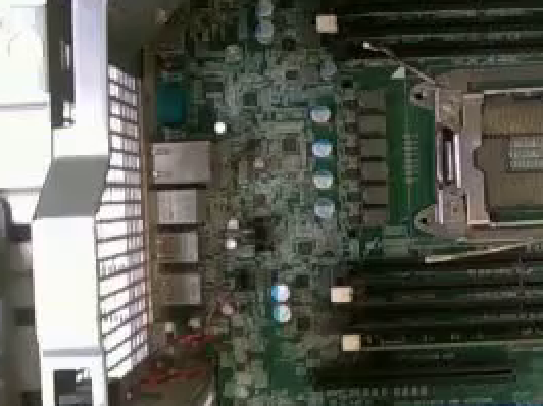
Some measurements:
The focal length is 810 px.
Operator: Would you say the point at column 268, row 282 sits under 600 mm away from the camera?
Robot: Yes
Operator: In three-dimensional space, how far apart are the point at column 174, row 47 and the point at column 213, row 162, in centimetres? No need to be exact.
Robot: 5 cm
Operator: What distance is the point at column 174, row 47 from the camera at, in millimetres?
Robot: 355 mm
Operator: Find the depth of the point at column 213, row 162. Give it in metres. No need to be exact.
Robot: 0.34 m
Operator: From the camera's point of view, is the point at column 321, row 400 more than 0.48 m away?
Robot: No
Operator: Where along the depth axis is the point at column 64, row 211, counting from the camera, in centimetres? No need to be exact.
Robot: 21 cm
